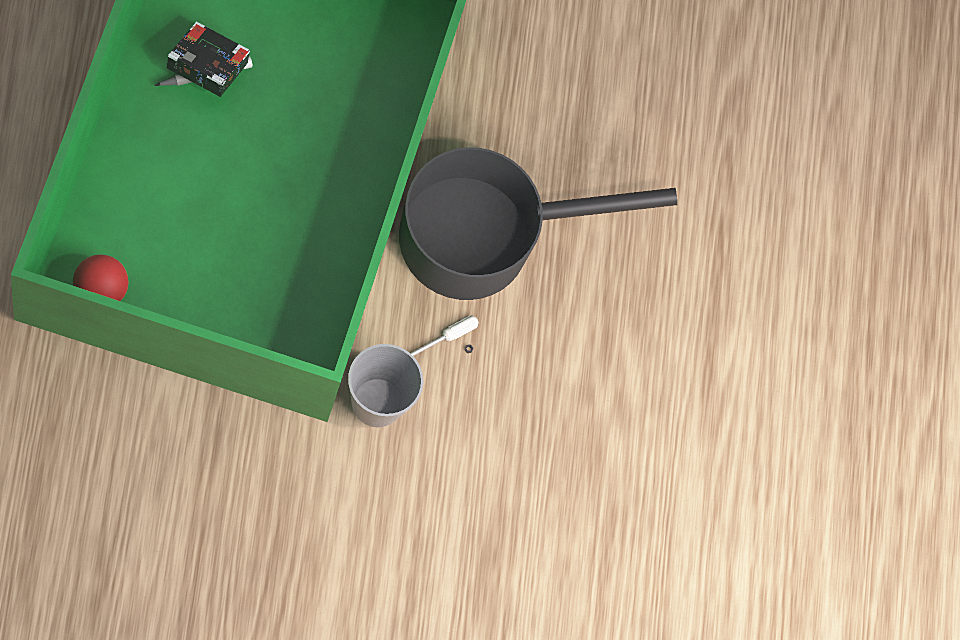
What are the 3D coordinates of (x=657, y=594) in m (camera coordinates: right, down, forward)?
(0.216, 0.334, 3.270)

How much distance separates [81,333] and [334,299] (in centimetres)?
31.6

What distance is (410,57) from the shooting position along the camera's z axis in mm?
3442

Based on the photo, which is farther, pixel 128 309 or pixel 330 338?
pixel 330 338

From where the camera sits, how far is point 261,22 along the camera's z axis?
134.94 inches

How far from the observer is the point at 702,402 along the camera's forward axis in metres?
3.356

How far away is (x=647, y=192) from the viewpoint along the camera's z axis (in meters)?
3.306

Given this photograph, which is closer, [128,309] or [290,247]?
[128,309]

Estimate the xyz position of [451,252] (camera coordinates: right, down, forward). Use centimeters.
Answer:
(-3.6, -8.5, 336.6)

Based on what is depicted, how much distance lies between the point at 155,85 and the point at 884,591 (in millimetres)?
1105

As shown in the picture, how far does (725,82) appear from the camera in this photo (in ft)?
11.474

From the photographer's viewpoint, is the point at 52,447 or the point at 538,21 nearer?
the point at 52,447

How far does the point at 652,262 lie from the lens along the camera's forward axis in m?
3.404

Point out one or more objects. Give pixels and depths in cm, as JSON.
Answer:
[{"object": "box", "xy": [208, 59], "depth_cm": 334.6}, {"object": "screwdriver", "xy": [452, 332], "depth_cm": 332.0}]

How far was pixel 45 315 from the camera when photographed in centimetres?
320.9

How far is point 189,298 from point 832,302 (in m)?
0.815

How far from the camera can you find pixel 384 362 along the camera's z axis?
325.8 centimetres

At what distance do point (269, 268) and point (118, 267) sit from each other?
0.642 ft
